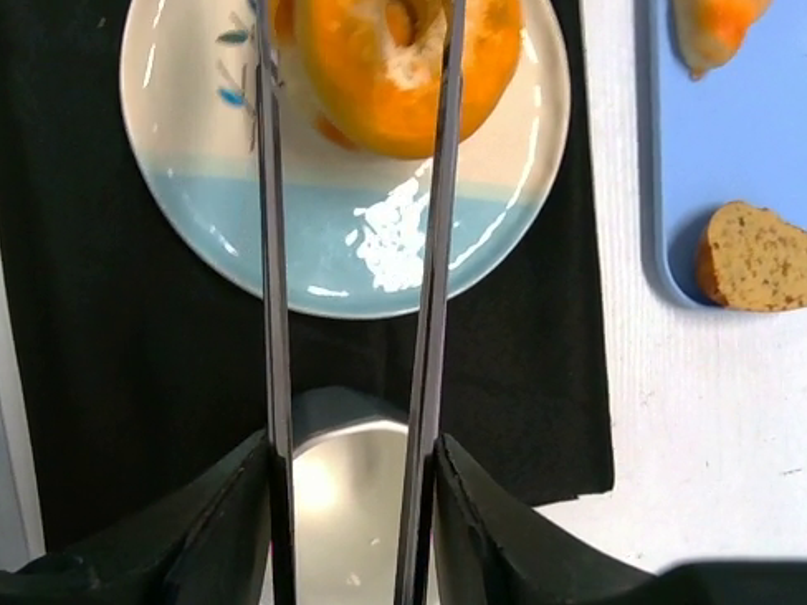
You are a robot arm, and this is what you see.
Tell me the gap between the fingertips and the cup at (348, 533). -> roughly 8.3 centimeters
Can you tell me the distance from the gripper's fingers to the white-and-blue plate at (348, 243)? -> About 18.0 centimeters from the white-and-blue plate at (348, 243).
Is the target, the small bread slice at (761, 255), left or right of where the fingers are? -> Right, judging by the image.
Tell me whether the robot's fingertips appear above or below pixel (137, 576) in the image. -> In the image, the robot's fingertips are above pixel (137, 576).
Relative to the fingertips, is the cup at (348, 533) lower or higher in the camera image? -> In the camera image, the cup at (348, 533) appears lower than the fingertips.
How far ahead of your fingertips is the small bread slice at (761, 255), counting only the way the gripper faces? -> The small bread slice at (761, 255): 19.0 centimeters.
